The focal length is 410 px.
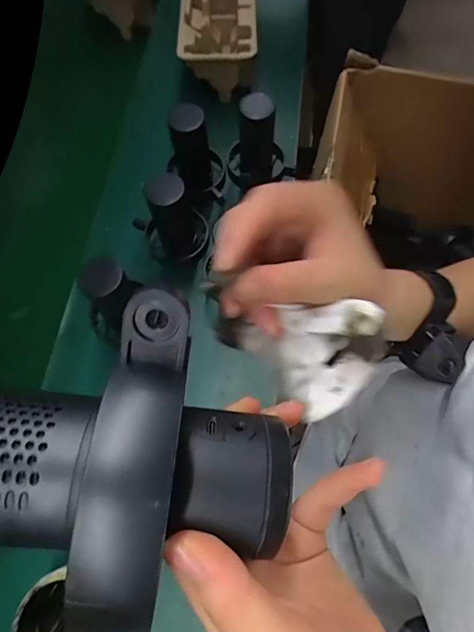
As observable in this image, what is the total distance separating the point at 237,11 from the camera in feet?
2.274

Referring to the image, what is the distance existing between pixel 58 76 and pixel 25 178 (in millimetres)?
286

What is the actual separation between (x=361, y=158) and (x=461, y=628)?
611 millimetres

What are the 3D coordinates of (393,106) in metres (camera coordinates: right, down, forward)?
(0.252, -0.336, 0.646)

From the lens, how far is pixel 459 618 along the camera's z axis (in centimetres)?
19.3

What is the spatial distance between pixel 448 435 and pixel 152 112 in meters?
0.818

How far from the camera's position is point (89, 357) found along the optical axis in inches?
24.95

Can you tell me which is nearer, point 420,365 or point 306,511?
point 306,511

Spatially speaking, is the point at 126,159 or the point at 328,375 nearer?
the point at 328,375

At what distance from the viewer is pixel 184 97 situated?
77.1cm

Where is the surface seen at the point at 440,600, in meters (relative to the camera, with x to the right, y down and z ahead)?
(0.103, 0.144, 0.203)

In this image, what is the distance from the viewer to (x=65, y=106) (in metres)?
0.942

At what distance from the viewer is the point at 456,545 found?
21.3cm

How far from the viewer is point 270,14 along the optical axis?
0.900 meters

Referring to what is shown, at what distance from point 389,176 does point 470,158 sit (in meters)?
0.153

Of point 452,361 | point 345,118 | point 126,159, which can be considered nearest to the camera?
point 452,361

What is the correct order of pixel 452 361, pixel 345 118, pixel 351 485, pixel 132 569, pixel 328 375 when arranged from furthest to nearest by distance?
pixel 345 118, pixel 452 361, pixel 328 375, pixel 351 485, pixel 132 569

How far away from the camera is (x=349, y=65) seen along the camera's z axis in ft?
1.954

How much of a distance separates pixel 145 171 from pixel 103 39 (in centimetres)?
25.8

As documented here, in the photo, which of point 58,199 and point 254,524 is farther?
point 58,199

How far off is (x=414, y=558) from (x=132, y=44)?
3.081ft

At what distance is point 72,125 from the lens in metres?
0.967

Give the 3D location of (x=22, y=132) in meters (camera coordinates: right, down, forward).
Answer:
(-0.513, -0.438, 0.999)
